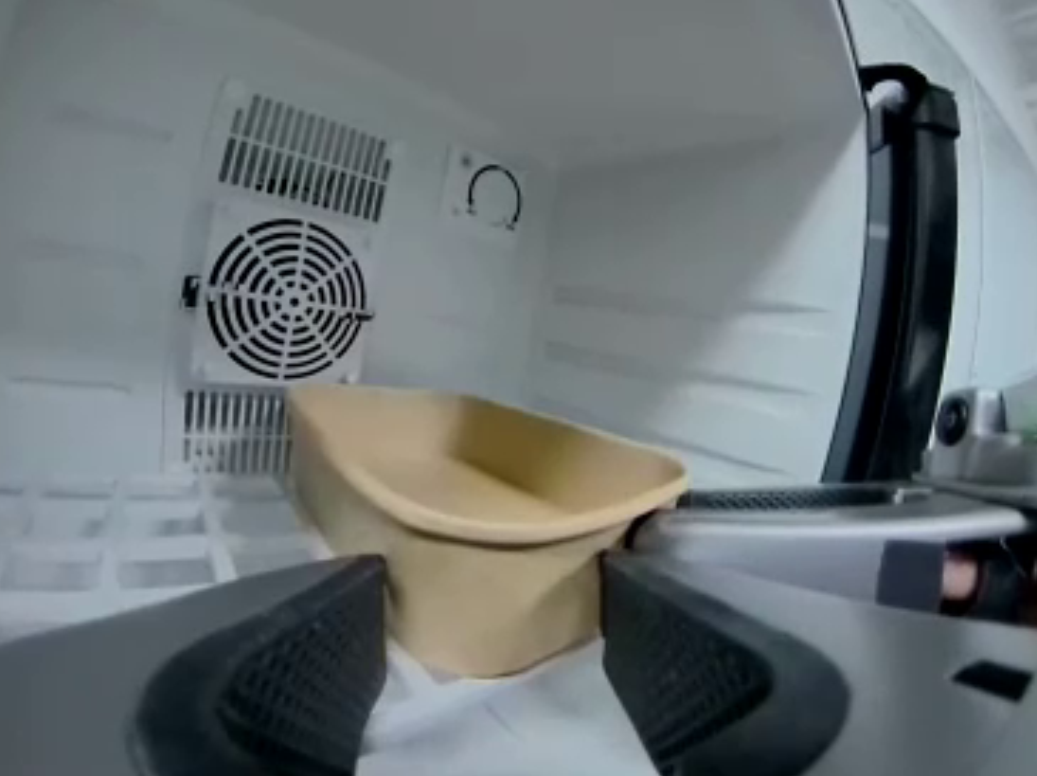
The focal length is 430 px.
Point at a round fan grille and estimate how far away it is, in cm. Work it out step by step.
Location: (285, 302)
Edges: (208, 299), (365, 299)
Size in pixels = 365 - 208 = 157 px
True size ≈ 7.8 cm
Distance = focal length × true size / size in pixels = 430 × 7.8 / 157 = 21.4 cm
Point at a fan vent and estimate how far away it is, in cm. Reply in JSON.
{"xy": [285, 152], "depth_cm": 19.2}
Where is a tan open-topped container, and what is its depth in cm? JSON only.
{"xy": [492, 550], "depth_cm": 8.3}
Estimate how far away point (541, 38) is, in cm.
16.9
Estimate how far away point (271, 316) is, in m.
0.193
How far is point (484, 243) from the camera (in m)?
0.280
